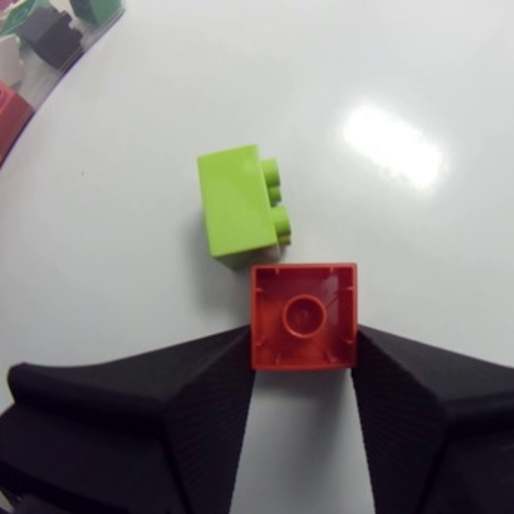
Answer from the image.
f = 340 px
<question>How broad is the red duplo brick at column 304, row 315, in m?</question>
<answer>0.031</answer>
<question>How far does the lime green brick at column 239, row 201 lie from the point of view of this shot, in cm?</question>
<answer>9.4</answer>
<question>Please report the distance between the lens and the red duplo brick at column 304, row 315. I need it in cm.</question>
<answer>10.0</answer>
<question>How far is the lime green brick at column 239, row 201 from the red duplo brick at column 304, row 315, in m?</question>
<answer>0.039</answer>
